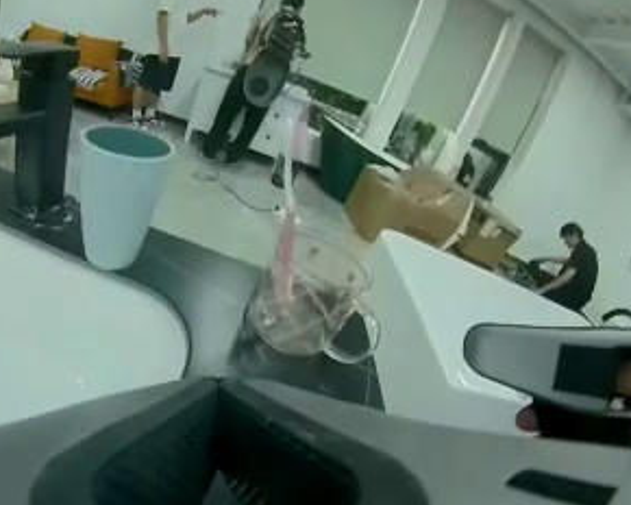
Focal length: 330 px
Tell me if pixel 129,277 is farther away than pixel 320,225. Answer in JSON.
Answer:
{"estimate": false}
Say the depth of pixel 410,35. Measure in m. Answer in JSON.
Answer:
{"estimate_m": 3.09}
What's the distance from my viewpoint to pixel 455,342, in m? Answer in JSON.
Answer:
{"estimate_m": 0.87}
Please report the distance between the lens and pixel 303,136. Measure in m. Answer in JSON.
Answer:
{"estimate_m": 3.32}
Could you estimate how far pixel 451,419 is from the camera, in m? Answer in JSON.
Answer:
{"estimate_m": 0.76}
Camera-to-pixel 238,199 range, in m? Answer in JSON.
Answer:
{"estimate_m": 2.30}
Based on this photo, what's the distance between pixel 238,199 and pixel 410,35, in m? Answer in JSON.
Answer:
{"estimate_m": 2.55}
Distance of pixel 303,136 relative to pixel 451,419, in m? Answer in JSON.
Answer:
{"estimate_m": 3.04}
